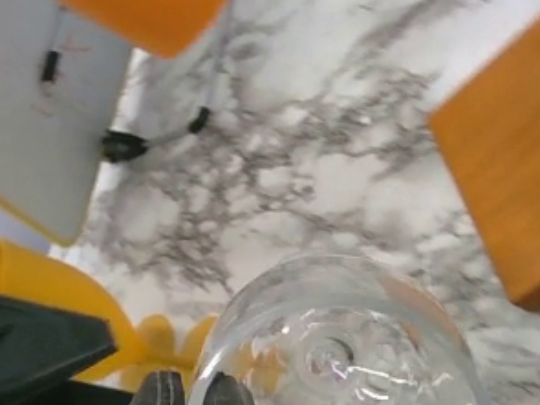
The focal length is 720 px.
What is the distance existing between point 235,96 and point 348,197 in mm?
186

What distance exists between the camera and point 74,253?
0.732 meters

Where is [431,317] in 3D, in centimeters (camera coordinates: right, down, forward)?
(3.8, 2.8, 17.1)

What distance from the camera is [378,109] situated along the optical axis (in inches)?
17.64

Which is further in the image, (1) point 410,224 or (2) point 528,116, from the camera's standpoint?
(1) point 410,224

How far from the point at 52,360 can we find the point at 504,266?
0.640 ft

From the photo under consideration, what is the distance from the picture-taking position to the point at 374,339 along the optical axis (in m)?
0.170

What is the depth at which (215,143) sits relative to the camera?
585 mm

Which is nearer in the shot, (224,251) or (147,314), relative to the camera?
(224,251)

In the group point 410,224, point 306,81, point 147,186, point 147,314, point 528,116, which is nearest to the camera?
point 528,116

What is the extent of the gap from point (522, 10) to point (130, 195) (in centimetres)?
39.8

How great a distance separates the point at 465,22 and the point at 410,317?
28.9 centimetres

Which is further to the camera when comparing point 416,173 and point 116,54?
point 116,54

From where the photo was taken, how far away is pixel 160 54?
27.2cm

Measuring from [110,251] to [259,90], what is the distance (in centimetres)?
21.7

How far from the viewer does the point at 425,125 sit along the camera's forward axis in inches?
16.22

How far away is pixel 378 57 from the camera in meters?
0.467

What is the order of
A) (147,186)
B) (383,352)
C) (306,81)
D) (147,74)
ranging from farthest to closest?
1. (147,74)
2. (147,186)
3. (306,81)
4. (383,352)

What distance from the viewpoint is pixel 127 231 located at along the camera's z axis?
65.3 cm

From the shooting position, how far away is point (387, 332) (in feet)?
0.558

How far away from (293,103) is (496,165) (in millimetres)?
209

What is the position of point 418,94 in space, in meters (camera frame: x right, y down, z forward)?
(0.084, -0.060, 0.426)

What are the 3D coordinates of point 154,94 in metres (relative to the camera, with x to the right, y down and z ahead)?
(-0.113, -0.104, 0.713)
